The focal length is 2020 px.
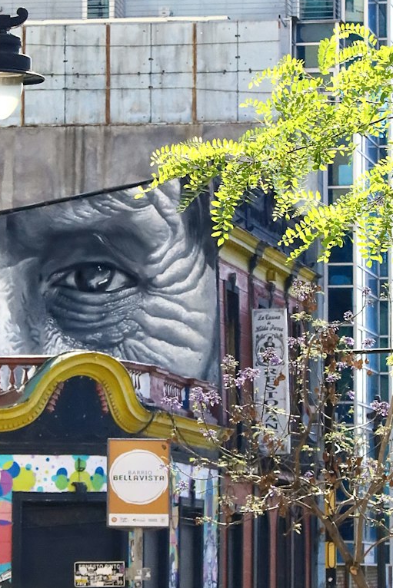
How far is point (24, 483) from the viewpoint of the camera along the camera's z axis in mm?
31968

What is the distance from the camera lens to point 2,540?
31.7 m

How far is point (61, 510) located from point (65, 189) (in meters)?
16.6

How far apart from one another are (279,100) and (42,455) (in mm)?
19500

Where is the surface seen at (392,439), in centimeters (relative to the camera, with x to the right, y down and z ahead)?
(262, 195, 2704)

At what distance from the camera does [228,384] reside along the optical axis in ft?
116

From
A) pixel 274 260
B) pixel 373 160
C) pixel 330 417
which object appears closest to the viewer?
pixel 330 417

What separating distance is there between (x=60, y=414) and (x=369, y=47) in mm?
19788

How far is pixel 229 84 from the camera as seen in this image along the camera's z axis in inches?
1962

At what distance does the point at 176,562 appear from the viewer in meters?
34.7

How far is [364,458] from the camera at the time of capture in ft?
121

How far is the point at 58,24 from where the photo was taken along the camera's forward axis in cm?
5069

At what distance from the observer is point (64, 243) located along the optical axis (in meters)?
38.7

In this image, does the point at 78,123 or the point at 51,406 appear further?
the point at 78,123

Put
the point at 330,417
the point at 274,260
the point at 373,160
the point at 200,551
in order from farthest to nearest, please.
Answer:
the point at 373,160
the point at 274,260
the point at 200,551
the point at 330,417

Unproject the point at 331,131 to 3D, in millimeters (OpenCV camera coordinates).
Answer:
(882, -1065, 13275)

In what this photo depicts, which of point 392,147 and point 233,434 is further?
point 233,434

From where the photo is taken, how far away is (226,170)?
13.5 meters

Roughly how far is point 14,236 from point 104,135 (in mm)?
10393

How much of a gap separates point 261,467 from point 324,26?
1747cm

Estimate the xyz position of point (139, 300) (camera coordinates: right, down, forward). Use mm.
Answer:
(-1090, 125, 38711)

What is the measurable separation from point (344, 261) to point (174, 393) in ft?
69.9

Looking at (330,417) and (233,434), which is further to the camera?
(233,434)
